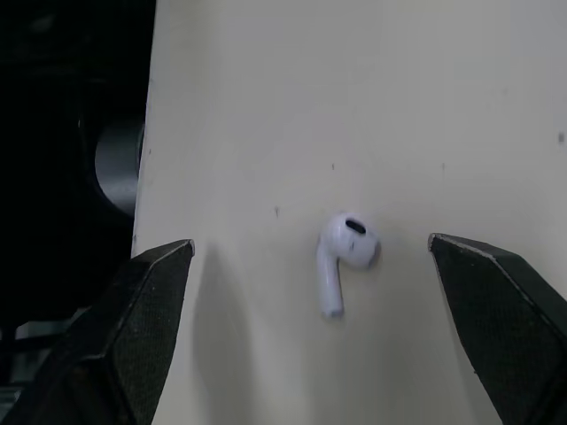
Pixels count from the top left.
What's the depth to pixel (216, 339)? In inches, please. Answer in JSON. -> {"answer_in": 4}
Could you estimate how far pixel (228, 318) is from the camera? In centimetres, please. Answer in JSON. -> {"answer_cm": 11}
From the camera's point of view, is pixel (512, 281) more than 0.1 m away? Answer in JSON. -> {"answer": false}
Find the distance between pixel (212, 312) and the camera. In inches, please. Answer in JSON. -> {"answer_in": 4}
